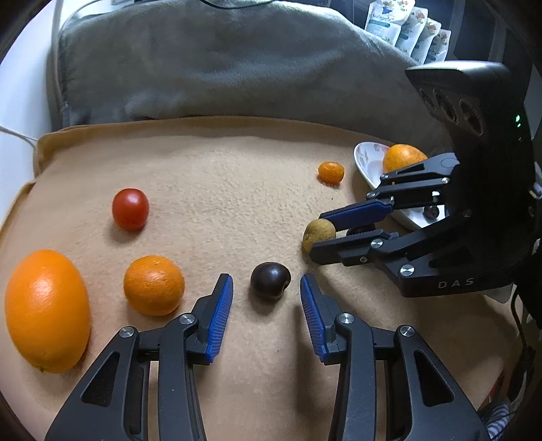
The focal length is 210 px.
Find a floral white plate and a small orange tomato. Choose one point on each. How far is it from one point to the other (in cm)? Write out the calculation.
Floral white plate: at (368, 153), depth ≈ 23.8 cm
Small orange tomato: at (330, 172), depth ≈ 20.4 cm
Offset in the image plane ≈ 7.6 cm
Depth offset = 23.8 - 20.4 = 3.4 cm
Total distance = √(offset in the image plane² + depth offset²) = √(7.6² + 3.4²) = 8.3 cm
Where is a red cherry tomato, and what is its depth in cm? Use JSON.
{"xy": [130, 203], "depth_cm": 12.5}
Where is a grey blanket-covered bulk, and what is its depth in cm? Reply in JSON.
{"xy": [273, 61], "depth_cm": 18.8}
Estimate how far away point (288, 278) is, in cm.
12.2
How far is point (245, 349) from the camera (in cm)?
10.2
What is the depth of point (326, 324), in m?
0.074
